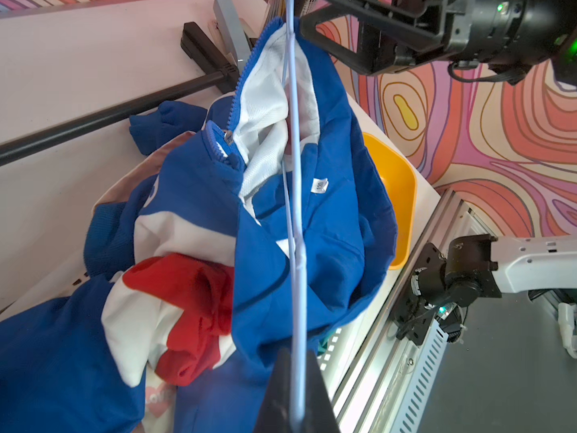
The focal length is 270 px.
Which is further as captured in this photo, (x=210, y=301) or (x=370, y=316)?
(x=370, y=316)

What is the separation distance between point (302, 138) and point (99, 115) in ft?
0.956

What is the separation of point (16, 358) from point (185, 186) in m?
0.143

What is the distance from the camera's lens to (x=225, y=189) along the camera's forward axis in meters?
0.181

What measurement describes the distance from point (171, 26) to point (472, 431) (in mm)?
866

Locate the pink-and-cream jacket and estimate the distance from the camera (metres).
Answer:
(154, 405), 0.228 metres

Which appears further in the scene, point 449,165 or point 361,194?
point 449,165

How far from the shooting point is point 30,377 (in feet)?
0.565

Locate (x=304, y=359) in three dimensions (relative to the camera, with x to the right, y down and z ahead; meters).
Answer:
(0.005, 0.039, 0.079)

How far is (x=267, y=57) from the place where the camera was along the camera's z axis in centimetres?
22.9

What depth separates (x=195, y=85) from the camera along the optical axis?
0.456 m

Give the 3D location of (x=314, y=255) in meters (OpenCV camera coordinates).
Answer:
(0.023, 0.032, 0.237)

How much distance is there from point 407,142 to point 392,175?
0.200 meters

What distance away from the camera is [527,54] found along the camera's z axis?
21.7cm

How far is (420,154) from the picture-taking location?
2.292 feet

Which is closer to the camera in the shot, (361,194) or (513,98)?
(361,194)

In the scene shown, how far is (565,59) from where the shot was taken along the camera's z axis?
0.209 meters

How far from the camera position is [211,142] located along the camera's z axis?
0.567 feet
